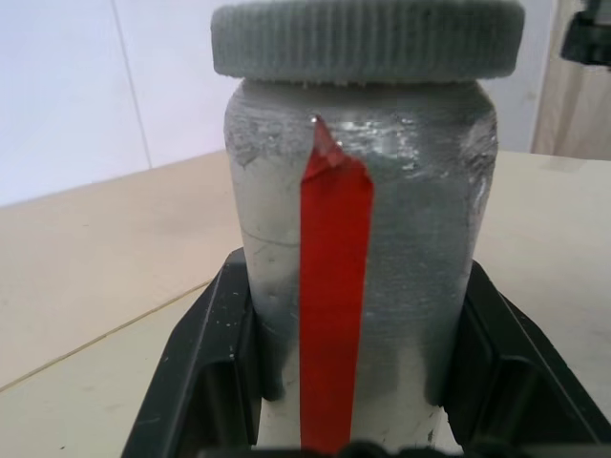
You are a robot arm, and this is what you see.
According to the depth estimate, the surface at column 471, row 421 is 65 mm from the camera.
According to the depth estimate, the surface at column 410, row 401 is 68 mm from the camera.
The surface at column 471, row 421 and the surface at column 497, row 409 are 5 mm apart.
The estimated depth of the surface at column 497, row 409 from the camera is 62 mm.
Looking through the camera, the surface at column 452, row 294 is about 62 mm away.
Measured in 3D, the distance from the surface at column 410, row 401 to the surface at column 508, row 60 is 60 mm.
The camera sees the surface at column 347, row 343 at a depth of 60 mm.
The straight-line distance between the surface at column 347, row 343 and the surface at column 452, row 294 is 19 mm.
